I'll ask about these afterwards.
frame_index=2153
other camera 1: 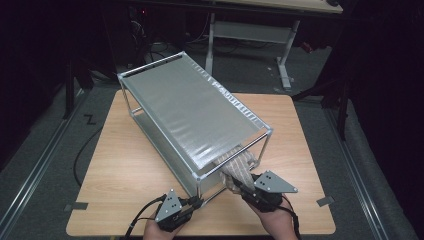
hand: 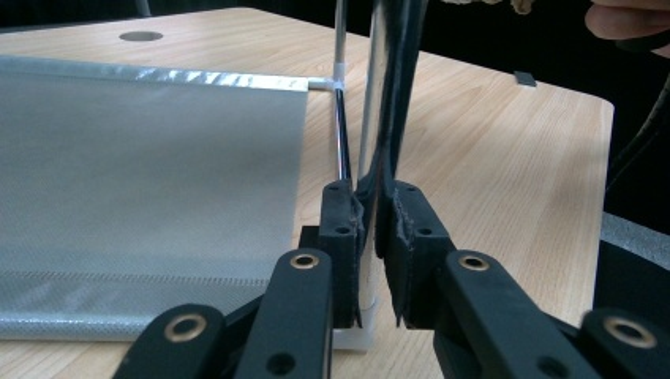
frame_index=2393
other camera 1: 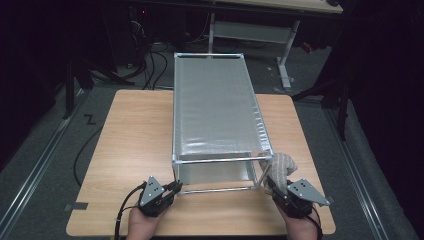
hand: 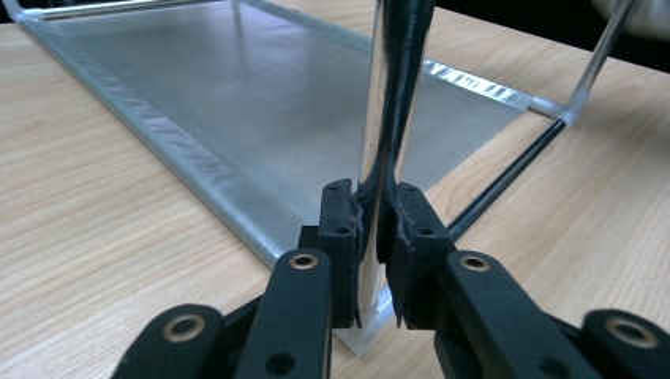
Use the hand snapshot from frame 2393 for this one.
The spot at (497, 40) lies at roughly 17 in from the camera.
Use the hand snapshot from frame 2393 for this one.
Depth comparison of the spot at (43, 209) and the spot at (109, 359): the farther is the spot at (43, 209).
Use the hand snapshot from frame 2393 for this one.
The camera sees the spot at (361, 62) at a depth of 14 in.
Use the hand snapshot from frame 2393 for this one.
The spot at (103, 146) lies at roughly 8 in from the camera.
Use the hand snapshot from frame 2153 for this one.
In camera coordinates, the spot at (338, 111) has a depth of 12 in.
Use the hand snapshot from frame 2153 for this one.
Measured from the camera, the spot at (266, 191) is 8 in away.
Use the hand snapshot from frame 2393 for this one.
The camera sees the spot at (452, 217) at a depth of 7 in.
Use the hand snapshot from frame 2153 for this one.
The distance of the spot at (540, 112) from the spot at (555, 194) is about 6 in.
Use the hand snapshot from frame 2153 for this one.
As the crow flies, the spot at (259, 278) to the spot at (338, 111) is 7 in.
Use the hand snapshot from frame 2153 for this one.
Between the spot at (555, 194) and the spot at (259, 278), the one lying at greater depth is the spot at (555, 194).
